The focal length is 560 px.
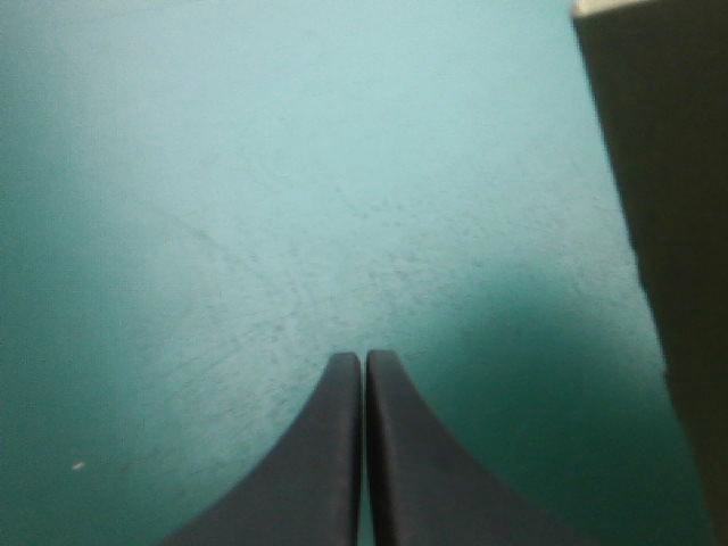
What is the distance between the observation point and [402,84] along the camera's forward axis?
0.418 m

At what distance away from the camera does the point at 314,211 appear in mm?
368

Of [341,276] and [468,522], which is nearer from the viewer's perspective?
[468,522]

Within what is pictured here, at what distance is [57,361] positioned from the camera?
300 mm

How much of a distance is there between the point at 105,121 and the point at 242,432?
0.214 metres

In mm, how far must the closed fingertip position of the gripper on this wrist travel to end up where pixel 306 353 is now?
215

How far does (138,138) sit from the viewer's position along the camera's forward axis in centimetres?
36.3

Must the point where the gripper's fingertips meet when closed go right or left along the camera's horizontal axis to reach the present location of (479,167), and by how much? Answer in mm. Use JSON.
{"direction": "right", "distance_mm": 83}

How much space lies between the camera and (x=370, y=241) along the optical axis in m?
0.367

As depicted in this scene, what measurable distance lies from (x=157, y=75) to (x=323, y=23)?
5.10 inches

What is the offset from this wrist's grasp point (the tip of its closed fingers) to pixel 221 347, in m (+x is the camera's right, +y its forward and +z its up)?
(-0.081, 0.203, -0.027)

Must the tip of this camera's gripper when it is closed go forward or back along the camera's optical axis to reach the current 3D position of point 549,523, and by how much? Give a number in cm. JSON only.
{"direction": "back", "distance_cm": 5.9}

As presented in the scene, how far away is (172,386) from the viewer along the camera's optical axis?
30.9 centimetres

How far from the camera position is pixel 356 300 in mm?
348

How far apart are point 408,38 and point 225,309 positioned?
25.1cm

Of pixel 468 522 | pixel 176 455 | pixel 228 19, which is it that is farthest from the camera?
pixel 228 19

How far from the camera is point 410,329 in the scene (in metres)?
0.342

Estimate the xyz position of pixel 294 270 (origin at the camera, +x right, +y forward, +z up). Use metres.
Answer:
(-0.041, 0.349, -0.016)

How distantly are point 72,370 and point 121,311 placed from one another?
0.039 m

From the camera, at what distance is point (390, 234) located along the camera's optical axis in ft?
1.218

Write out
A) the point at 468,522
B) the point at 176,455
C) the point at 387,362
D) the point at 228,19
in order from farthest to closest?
the point at 228,19
the point at 176,455
the point at 387,362
the point at 468,522

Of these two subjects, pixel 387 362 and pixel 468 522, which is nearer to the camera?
pixel 468 522

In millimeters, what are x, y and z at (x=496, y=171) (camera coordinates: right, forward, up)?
(96, 396, 52)

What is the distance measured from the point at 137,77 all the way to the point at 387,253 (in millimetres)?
205

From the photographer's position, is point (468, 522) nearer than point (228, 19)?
Yes

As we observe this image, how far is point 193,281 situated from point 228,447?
0.316ft

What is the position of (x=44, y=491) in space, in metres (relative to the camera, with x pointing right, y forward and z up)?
(-0.153, 0.276, -0.120)
